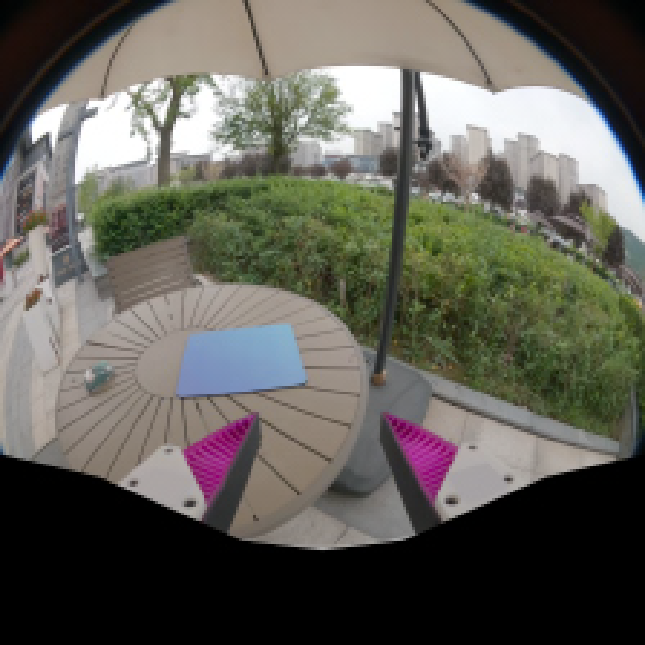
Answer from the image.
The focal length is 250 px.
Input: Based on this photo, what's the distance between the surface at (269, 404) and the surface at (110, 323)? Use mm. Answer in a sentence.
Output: The actual distance between the surface at (269, 404) and the surface at (110, 323) is close to 627 mm.
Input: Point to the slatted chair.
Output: (151, 272)
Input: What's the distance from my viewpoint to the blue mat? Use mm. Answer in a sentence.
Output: Relative to the camera, the blue mat sits at a depth of 508 mm.
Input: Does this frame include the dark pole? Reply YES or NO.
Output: YES
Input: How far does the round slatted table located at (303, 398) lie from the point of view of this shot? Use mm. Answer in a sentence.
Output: In camera coordinates, the round slatted table located at (303, 398) has a depth of 429 mm.
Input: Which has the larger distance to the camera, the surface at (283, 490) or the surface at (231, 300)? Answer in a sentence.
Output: Of the pair the surface at (283, 490) and the surface at (231, 300), the one farther out is the surface at (231, 300).
